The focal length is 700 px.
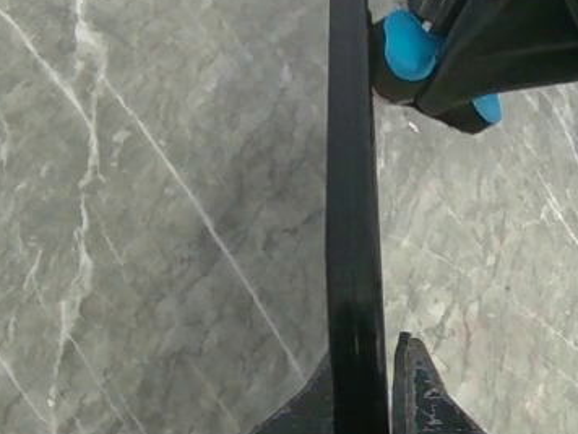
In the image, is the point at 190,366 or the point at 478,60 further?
the point at 190,366

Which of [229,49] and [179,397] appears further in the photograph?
[229,49]

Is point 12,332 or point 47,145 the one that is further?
point 47,145

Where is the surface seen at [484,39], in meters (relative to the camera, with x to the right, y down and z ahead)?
(0.077, -0.070, 0.272)

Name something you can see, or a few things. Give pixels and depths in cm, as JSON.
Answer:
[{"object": "eraser", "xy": [403, 44], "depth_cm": 29.0}]

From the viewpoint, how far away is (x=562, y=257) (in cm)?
44.0

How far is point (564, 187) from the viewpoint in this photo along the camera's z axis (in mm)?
470

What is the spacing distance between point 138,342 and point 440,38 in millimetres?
182

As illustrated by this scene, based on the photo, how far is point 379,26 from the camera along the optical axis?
0.295m

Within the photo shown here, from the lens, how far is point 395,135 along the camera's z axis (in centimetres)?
42.6

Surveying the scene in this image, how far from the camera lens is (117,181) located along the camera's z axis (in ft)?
1.120

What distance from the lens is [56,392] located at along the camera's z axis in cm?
28.9

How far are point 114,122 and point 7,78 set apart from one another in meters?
0.047

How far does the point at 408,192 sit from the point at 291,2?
0.448 ft

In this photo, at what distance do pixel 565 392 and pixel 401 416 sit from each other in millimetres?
339

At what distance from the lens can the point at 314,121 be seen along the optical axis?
1.329 feet

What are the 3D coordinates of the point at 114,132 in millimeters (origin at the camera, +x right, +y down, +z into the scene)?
(-79, -39, 352)

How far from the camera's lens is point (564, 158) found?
0.485 meters
